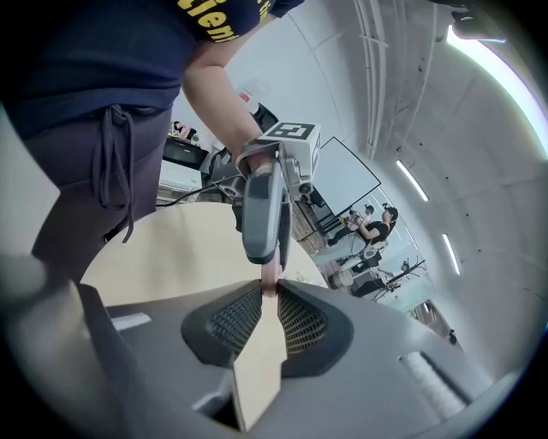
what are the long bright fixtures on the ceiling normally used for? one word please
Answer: lighting
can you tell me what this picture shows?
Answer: a fisheye view from a gripper shows a person in a dark shirt and drawstring pants holding another gripper device by a round pale table, with more people in the room behind.
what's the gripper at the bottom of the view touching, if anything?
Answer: it seems to have a flat, pale tan piece between its two black ridged fingers.
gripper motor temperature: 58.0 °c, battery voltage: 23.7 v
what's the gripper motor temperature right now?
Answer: the gripper motor is at 58.0 °c.
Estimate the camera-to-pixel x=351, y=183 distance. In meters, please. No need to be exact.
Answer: 1.9 meters.
